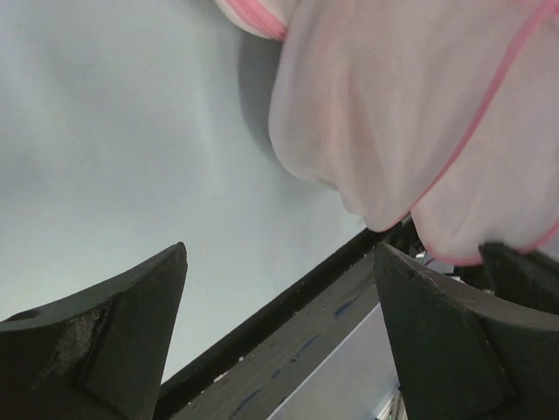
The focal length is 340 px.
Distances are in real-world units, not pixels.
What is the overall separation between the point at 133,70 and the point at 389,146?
0.15 metres

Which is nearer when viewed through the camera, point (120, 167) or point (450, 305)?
point (450, 305)

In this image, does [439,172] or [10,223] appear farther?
[439,172]

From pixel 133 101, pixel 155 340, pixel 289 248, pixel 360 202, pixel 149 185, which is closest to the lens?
pixel 155 340

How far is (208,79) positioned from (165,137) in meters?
0.05

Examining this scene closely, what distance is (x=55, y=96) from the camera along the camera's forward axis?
15.9 cm

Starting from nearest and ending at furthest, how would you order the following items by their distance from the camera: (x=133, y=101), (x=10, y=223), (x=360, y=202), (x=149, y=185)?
(x=10, y=223), (x=133, y=101), (x=149, y=185), (x=360, y=202)

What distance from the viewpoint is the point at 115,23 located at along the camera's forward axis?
0.17 meters

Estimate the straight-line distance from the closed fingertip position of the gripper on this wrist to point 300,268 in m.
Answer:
0.21

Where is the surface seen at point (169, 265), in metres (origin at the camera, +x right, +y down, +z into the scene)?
(-0.042, 0.020, 0.128)

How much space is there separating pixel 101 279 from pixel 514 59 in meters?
0.25

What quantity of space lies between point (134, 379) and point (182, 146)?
150 millimetres

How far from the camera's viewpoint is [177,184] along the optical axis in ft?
0.72

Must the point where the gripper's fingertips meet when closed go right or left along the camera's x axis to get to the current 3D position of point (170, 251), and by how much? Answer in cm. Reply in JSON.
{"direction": "left", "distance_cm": 4.1}

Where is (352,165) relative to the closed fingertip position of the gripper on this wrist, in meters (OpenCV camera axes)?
(0.046, -0.047, 0.066)

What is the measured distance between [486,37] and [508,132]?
5.0 cm

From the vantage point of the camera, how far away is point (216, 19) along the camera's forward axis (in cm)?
20.5

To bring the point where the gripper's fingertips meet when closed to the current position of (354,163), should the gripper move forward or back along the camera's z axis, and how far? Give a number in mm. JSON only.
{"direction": "forward", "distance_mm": 65}

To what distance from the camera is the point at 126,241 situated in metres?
0.21

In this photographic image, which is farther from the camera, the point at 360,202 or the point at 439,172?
the point at 360,202

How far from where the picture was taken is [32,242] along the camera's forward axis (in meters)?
0.17

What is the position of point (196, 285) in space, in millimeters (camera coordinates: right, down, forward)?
(-65, 56, 261)

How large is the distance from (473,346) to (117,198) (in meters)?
0.19

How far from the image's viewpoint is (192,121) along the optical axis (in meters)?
0.21

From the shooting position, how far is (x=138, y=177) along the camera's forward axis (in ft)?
0.66

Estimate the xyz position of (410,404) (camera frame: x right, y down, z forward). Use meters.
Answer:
(0.041, 0.061, 0.108)

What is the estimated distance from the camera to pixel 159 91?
194 millimetres
